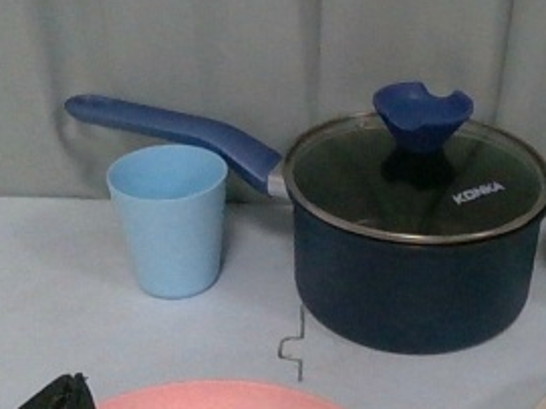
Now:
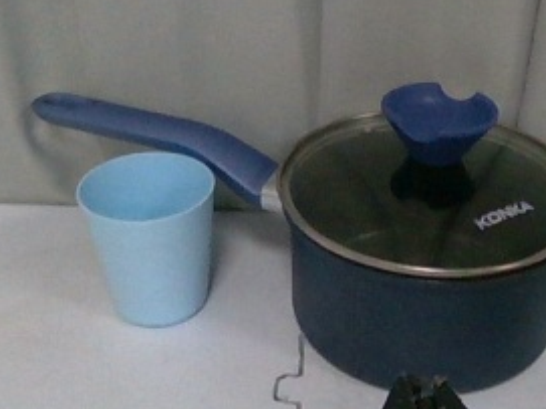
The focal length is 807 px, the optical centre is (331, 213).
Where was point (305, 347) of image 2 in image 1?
[305, 315]
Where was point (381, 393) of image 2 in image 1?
[373, 352]
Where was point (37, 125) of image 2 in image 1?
[68, 123]
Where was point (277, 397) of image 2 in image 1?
[281, 356]
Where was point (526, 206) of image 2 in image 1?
[498, 186]
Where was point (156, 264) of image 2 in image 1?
[176, 240]
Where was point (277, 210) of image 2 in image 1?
[281, 194]
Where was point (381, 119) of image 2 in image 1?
[374, 116]
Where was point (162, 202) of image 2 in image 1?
[181, 185]
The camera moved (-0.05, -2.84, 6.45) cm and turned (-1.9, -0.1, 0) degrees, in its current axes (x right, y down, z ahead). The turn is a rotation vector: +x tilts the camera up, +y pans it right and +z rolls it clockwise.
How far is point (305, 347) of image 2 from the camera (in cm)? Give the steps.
Match in image 1: (305, 315)
Lens distortion: small
Without the rotation = (305, 315) rotated by (1.9, 0.1, 0) degrees = (307, 288)
Parallax in y = 288 - 347 = -59 px
Pixels from centre = 288 - 213 = 75 px
Depth = (focal length · move down - pixels from centre · move ahead) / parallax = (807 · (-2.84) - 75 · 6.45) / (-59) = (-2291.88 - 483.75) / (-59) = -2775.63 / (-59) = 47.0 cm
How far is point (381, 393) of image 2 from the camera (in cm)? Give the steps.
Match in image 1: (373, 352)
Lens distortion: small
Without the rotation = (373, 352) rotated by (1.9, 0.1, 0) degrees = (374, 325)
Parallax in y = 325 - 393 = -68 px
Pixels from centre = 325 - 213 = 112 px
Depth = (focal length · move down - pixels from centre · move ahead) / parallax = (807 · (-2.84) - 112 · 6.45) / (-68) = (-2291.88 - 722.4) / (-68) = -3014.28 / (-68) = 44.3 cm
